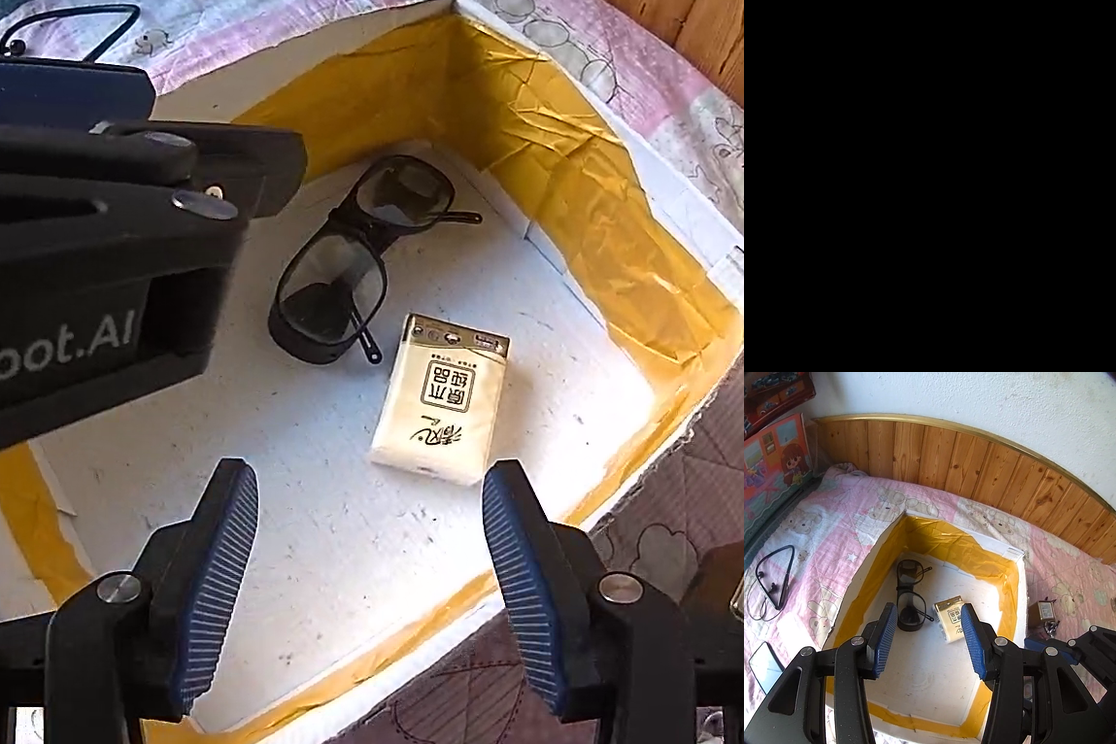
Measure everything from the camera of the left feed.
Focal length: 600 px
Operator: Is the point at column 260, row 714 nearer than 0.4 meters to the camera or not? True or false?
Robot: true
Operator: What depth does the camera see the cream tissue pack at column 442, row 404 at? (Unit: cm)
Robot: 27.7 centimeters
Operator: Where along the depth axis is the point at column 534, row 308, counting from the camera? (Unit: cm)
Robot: 32.6 centimeters
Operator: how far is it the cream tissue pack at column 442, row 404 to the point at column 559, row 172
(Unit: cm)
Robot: 13.3 centimeters
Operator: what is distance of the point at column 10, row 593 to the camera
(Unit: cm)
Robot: 15.7 centimeters
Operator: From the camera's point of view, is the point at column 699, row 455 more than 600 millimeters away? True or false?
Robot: false
